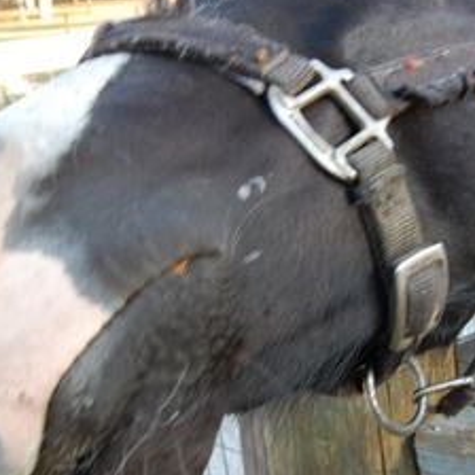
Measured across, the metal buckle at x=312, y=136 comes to 51 millimeters.
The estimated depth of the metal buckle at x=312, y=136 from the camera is 701 millimeters.
